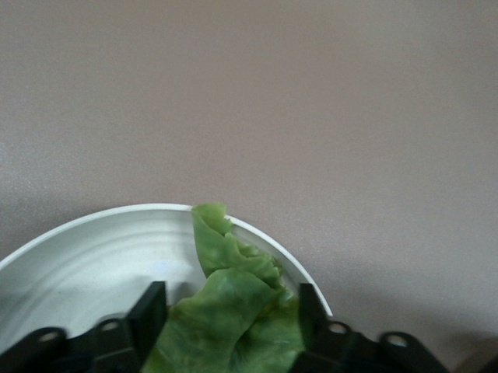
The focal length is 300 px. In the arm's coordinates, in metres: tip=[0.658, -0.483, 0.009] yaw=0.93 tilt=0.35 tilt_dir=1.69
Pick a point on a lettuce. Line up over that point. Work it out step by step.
Lettuce: at (234, 304)
Where the gripper would land: (232, 303)
Offset right in the image ≈ -0.002 m
Offset up in the image ≈ 0.003 m
Image right, in the arm's axes = (cos(yaw), sin(yaw)) = (cos(0.93), sin(0.93)) = (0.598, 0.802)
Image up, in the arm's axes = (-sin(yaw), cos(yaw)) = (-0.802, 0.598)
Move = offset right × image right + offset up × image up = -0.002 × (0.598, 0.802) + 0.003 × (-0.802, 0.598) = (-0.004, 0.000) m
Target = tip + move = (0.658, -0.483) + (-0.004, 0.000) = (0.654, -0.483) m
Length of the move = √((-0.004)² + 0.000²) = 0.004 m
Lined up before moving (within 0.02 m)? 0.004 < 0.02, so yes
